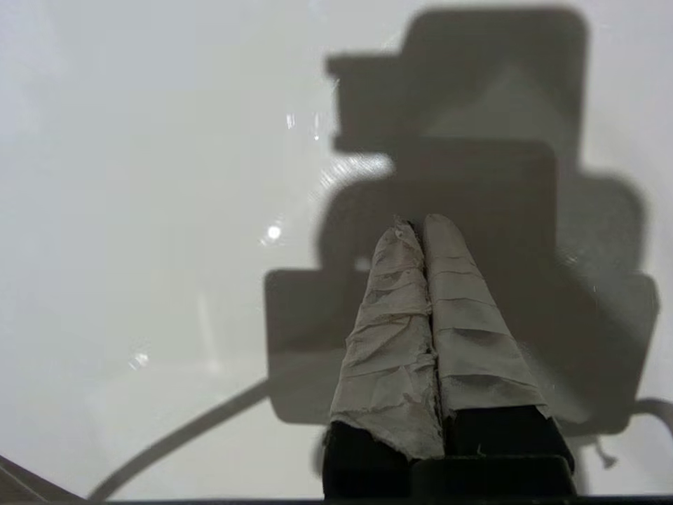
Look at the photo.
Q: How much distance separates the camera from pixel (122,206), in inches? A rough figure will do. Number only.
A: 8
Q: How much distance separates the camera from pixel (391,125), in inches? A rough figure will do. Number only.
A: 7
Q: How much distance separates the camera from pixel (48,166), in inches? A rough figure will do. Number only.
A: 8
